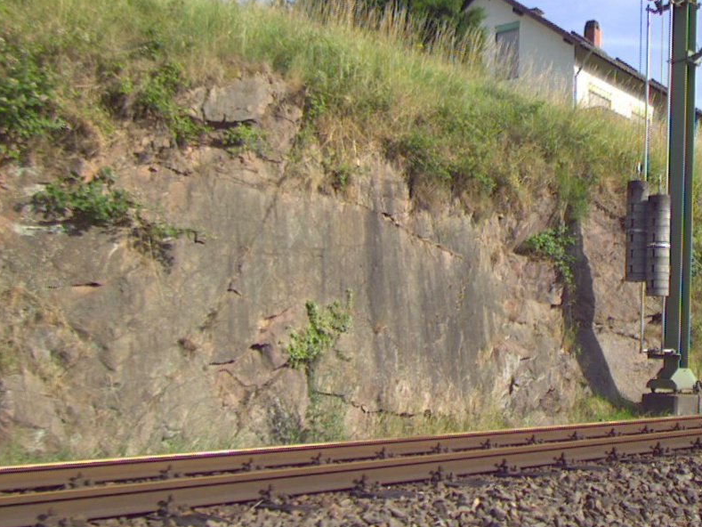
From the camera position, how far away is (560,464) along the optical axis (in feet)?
21.2

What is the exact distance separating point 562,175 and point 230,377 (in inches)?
272

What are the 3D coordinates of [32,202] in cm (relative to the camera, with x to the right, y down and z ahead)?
(-306, -55, 910)

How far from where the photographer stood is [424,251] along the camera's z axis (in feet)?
39.8

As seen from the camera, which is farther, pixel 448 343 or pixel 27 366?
pixel 448 343

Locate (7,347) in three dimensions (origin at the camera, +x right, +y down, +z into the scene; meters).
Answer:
(-3.08, 0.75, 8.37)

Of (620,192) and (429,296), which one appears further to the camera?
(620,192)

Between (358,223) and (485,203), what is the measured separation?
254 cm

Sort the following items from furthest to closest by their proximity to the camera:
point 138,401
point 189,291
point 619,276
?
point 619,276 → point 189,291 → point 138,401

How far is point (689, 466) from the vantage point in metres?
6.13

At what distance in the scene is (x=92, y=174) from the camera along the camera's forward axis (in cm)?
941

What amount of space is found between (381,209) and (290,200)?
4.94ft

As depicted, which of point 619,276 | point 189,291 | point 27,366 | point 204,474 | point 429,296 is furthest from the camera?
point 619,276

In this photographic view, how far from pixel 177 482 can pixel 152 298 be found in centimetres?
350

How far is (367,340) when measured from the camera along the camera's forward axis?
11170 mm

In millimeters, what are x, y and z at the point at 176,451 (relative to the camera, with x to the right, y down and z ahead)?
(-1432, 1510, 7442)

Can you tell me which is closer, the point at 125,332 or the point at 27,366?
the point at 27,366

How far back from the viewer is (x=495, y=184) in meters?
13.3

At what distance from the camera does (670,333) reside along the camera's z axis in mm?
14084

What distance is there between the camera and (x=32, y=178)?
9.17m

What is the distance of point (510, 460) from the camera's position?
20.9ft

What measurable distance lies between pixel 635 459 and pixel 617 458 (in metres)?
0.17

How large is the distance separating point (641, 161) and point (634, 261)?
159 cm
